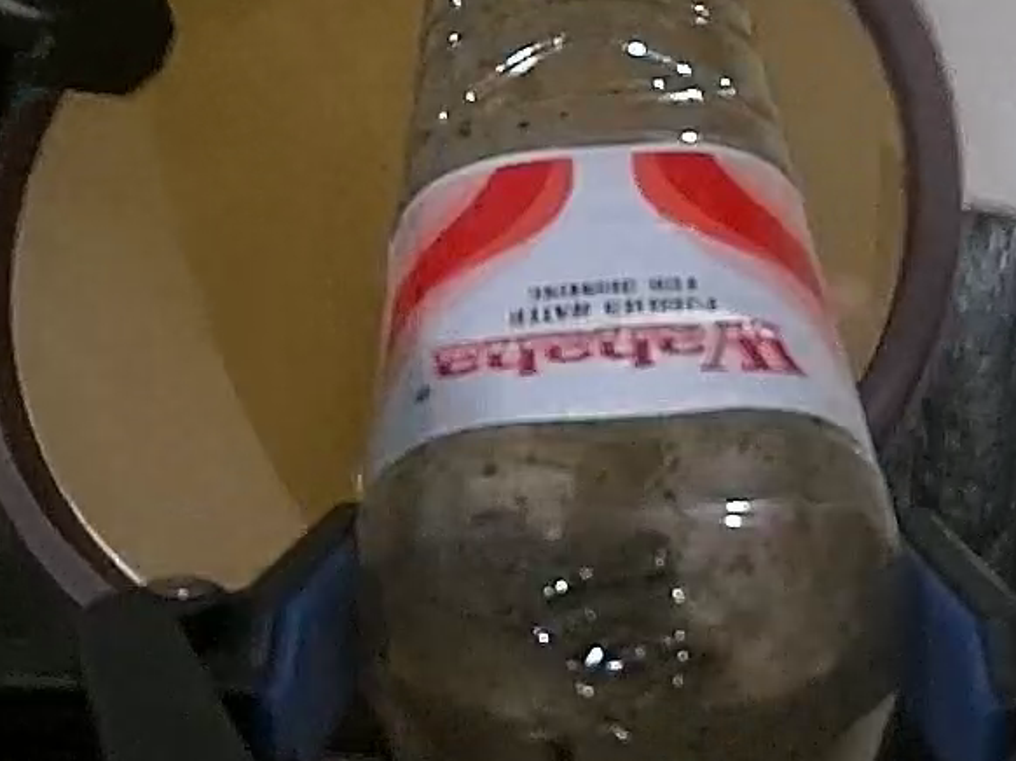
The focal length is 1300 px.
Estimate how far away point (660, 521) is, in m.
0.11
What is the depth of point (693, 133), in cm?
14.5
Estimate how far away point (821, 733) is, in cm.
10.9
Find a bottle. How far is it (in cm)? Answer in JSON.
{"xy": [629, 526], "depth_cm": 10.9}
